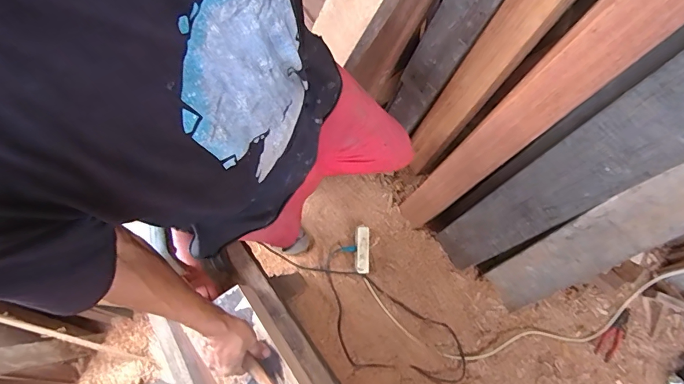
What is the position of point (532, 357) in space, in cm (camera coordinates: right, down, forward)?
(61.3, 53.5, 134.8)

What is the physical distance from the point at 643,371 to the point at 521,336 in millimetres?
411

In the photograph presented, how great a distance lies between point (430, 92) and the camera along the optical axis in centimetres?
121.6

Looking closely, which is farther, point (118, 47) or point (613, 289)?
point (613, 289)

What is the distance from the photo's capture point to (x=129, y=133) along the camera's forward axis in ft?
0.845

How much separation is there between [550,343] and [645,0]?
3.557 feet

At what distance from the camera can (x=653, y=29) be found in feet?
2.176

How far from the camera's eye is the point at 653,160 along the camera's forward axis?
2.398 ft

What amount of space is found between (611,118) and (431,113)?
56.6cm

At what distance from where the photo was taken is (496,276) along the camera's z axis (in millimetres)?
1341

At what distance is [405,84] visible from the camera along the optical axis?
1249 millimetres

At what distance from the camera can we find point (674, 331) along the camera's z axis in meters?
1.396

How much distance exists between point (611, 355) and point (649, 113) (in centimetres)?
102.3

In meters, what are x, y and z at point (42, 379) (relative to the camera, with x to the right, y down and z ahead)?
(-0.724, 0.454, 1.011)

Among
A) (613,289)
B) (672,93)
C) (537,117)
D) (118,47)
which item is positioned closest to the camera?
(118,47)

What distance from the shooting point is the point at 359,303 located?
1414 mm

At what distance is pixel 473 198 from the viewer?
121.3cm

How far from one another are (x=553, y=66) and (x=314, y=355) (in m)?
0.731

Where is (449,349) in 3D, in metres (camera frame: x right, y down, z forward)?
(0.353, 0.519, 1.375)

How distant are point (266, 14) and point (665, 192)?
0.991m

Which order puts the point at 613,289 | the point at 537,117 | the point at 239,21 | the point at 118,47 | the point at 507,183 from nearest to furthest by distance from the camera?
the point at 118,47, the point at 239,21, the point at 537,117, the point at 507,183, the point at 613,289

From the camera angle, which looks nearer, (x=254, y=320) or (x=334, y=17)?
(x=254, y=320)

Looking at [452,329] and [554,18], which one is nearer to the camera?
[554,18]
